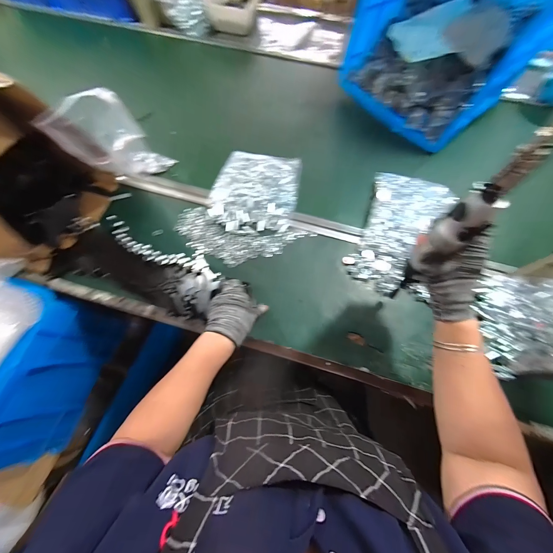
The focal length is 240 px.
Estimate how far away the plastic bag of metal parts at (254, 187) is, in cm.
57.4
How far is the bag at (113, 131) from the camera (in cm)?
50.5
